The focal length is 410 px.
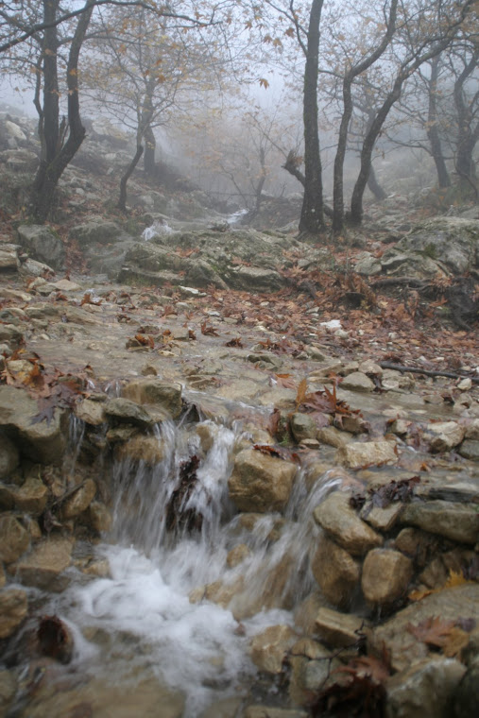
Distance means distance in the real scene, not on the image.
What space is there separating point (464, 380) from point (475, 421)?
60.9 inches

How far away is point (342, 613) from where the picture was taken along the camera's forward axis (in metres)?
2.06

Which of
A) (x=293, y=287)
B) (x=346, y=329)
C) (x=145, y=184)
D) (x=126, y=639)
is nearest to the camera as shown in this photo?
(x=126, y=639)

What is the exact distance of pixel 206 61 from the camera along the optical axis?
16984 millimetres

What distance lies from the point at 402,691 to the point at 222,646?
41.6 inches

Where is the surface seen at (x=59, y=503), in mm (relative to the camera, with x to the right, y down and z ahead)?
(-1218, 972, 2740)

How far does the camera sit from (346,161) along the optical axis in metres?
37.4

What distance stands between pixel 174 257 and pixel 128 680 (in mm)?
8641

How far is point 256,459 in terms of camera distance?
284 cm

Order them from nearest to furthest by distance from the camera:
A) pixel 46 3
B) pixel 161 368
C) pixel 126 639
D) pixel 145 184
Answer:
pixel 126 639 < pixel 161 368 < pixel 46 3 < pixel 145 184

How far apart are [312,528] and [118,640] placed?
124 cm

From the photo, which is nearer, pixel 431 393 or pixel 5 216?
pixel 431 393

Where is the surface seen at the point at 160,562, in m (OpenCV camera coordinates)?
(-0.54, 1.40, 2.78)

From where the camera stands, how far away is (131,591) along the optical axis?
8.30ft

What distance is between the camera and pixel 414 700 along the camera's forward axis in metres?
1.42

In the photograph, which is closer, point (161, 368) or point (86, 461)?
point (86, 461)

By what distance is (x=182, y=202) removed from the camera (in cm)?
2112

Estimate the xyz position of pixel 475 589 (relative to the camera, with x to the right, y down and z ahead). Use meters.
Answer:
(1.05, 1.03, 1.81)

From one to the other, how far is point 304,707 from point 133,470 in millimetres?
1833

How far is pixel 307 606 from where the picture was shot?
7.30 ft

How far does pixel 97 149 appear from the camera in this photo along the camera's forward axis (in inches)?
881

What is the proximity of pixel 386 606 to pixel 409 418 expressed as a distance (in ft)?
6.21

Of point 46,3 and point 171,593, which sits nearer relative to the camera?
point 171,593
